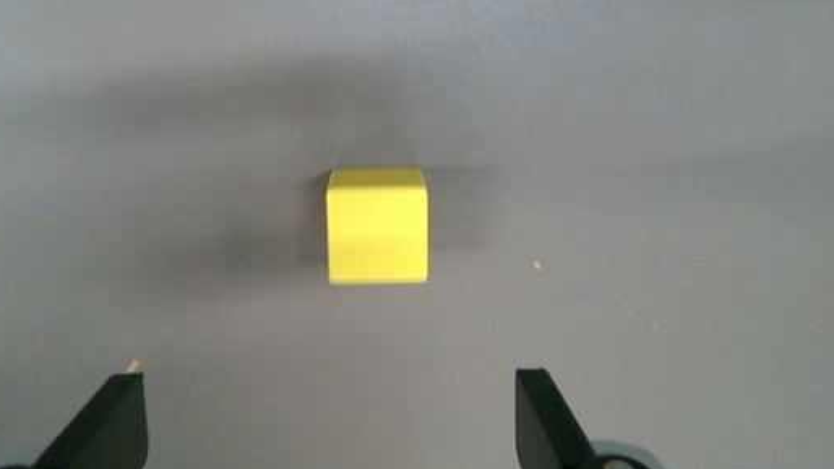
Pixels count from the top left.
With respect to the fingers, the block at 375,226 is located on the right.
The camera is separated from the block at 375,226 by 31.0 cm.
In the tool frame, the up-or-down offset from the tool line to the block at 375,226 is 0.7 cm up.
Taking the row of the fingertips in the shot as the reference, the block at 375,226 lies above it.
